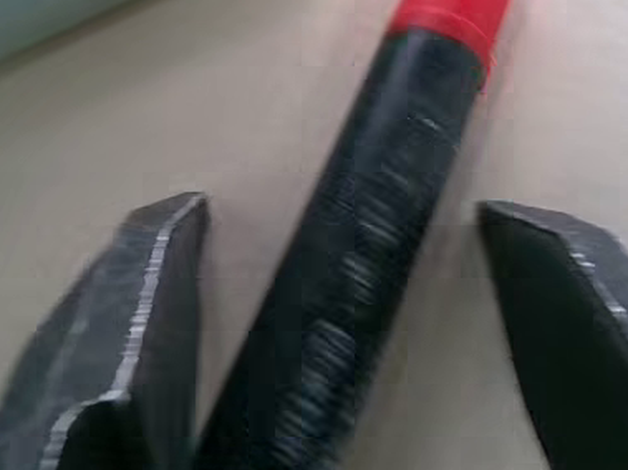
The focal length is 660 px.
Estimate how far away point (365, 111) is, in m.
0.101
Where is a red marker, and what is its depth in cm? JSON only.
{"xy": [292, 394], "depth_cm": 8.3}
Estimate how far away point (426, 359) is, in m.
0.098
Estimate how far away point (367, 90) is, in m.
0.104
